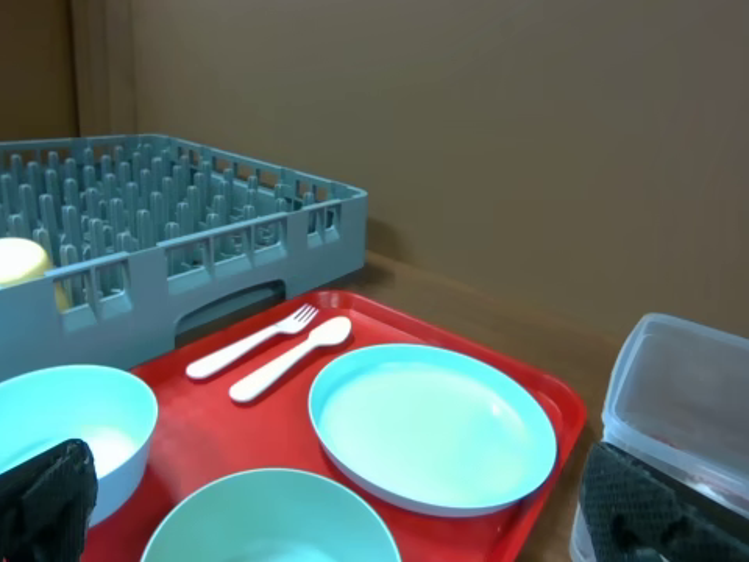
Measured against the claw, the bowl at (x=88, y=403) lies left.
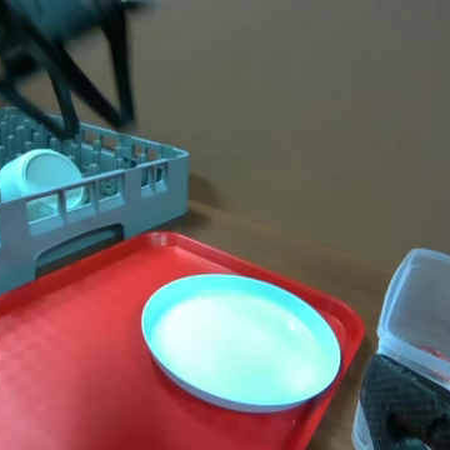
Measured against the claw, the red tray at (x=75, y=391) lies left.
